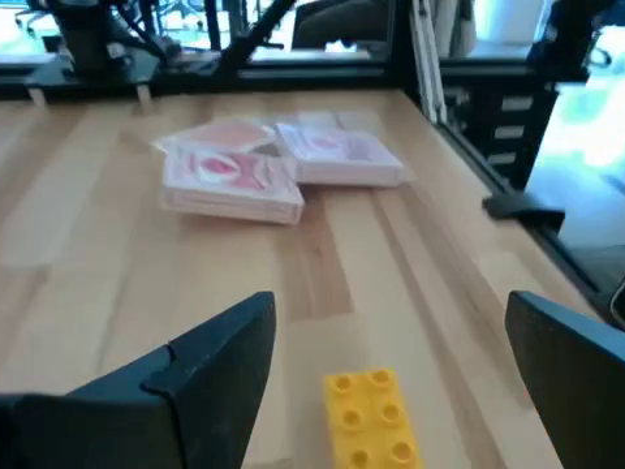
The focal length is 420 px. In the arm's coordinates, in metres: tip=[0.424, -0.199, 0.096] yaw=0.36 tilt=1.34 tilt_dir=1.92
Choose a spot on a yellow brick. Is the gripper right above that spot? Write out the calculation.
Yellow brick: pixel (370, 427)
Going straight down, the gripper lands: below the picture
Error right in the picture: about -0.003 m
Error up in the picture: about 0.015 m
Picture right, in the arm's axes = (cos(yaw), sin(yaw)) = (cos(0.36), sin(0.36)) = (0.936, 0.352)
Picture up, in the arm's axes = (-sin(yaw), cos(yaw)) = (-0.352, 0.936)
Move = error right * picture right + error up * picture up = -0.003 * (0.936, 0.352) + 0.015 * (-0.352, 0.936) = (-0.008, 0.013) m
New position = tip + move = (0.424, -0.199) + (-0.008, 0.013) = (0.416, -0.186) m
Length of the move = sqrt((-0.008)^2 + 0.013^2) = 0.015 m
Lined up (within 0.02 m)? 0.015 < 0.02, so yes
